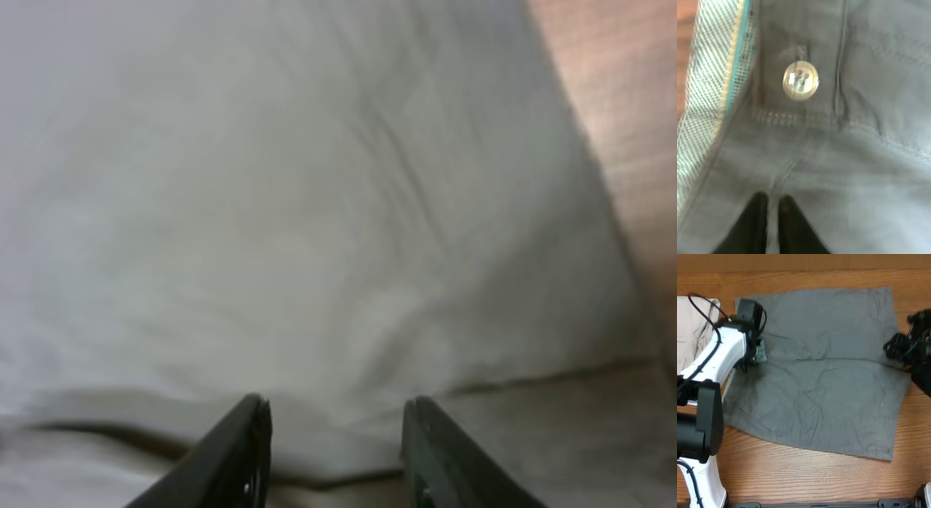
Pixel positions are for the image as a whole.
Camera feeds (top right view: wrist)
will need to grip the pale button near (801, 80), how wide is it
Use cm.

about 1.7 cm

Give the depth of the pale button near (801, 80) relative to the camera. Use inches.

about 4.8 in

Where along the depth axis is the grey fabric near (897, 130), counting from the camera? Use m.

about 0.123 m

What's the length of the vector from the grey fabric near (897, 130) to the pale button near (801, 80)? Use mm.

about 53 mm

